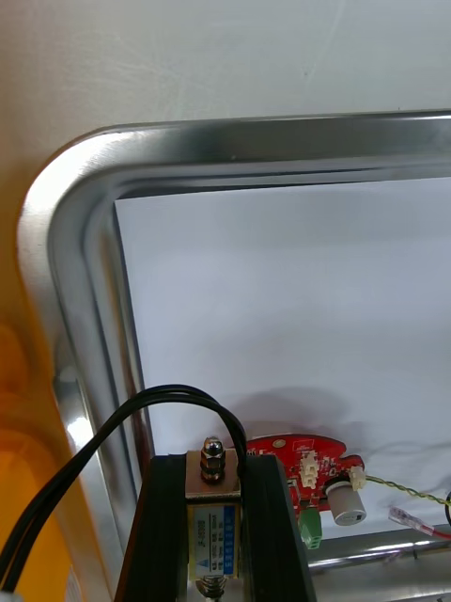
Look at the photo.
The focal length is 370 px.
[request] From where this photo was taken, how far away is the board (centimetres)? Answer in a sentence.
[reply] Along the camera's viewing axis, the board is 17.4 centimeters out.
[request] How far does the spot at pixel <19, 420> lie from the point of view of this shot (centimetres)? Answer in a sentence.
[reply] The camera depth at the spot at pixel <19, 420> is 16.9 centimeters.
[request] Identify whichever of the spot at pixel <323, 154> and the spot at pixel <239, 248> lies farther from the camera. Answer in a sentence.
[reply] Of the pair the spot at pixel <323, 154> and the spot at pixel <239, 248>, the one farther out is the spot at pixel <239, 248>.
